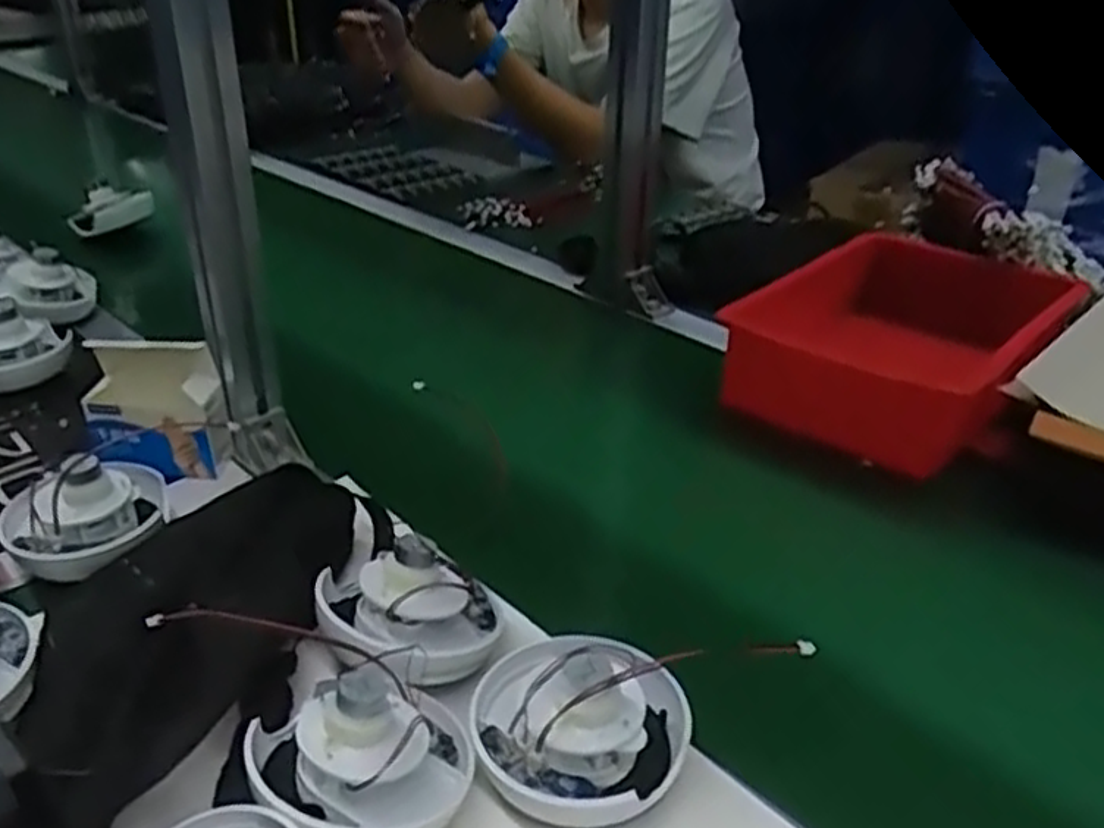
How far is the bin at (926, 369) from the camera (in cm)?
79.4
